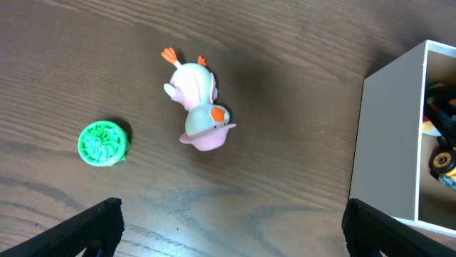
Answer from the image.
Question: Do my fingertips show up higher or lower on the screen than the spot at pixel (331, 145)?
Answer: Lower

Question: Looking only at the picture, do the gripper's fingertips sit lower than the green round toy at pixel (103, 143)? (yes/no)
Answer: Yes

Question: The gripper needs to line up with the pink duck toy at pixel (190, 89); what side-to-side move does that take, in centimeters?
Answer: 4.3 centimeters to the left

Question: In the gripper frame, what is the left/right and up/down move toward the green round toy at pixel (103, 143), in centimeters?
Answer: 14.0 centimeters to the left; 5.6 centimeters down

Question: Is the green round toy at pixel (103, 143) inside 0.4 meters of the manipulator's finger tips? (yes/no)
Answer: Yes

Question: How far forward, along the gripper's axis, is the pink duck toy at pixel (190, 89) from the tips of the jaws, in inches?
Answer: 7.2 inches

